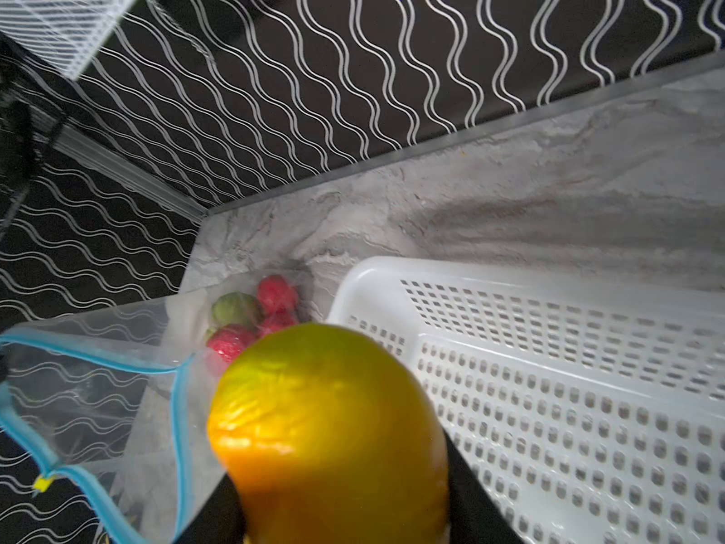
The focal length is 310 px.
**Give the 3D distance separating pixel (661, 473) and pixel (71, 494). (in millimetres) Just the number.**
837

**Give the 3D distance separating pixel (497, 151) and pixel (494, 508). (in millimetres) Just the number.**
357

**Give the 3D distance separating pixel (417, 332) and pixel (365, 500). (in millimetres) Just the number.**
267

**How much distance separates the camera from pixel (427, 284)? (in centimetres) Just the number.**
24.5

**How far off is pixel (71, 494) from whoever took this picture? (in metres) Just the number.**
0.539

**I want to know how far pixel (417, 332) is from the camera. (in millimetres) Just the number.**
325

